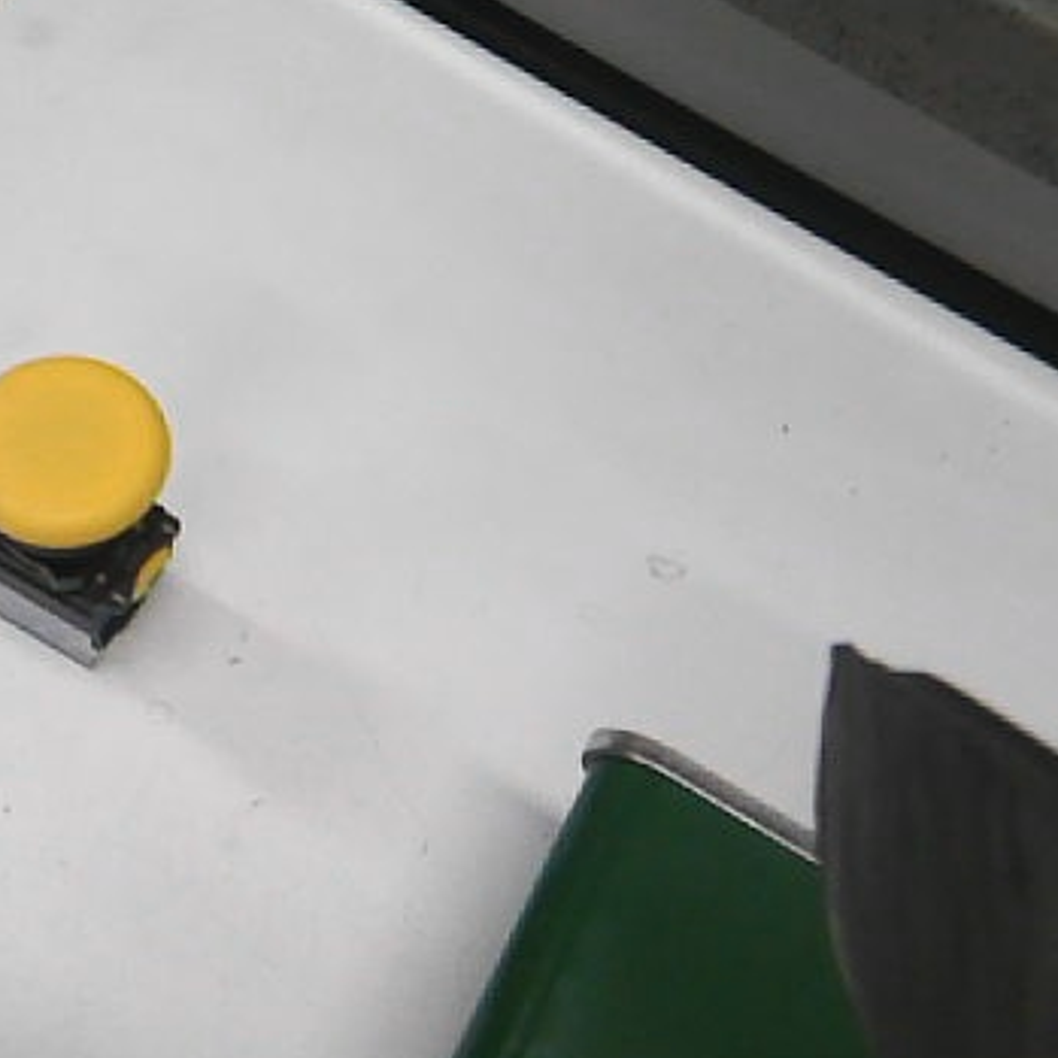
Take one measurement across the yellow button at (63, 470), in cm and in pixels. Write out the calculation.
Actual size: about 3.7 cm
Opposite edges: (63, 356), (63, 547)
Size in the image = 547 - 356 = 191 px
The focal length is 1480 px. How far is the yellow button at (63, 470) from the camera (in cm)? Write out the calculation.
Distance from the camera = focal length * actual size / size in the image = 1480 * 3.7 / 191 = 28.7 cm
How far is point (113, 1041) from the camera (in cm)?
29.4
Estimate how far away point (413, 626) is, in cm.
34.4
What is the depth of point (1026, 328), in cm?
41.2
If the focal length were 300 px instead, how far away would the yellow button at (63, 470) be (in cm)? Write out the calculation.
Distance from the camera = focal length * actual size / size in the image = 300 * 3.7 / 191 = 5.8 cm
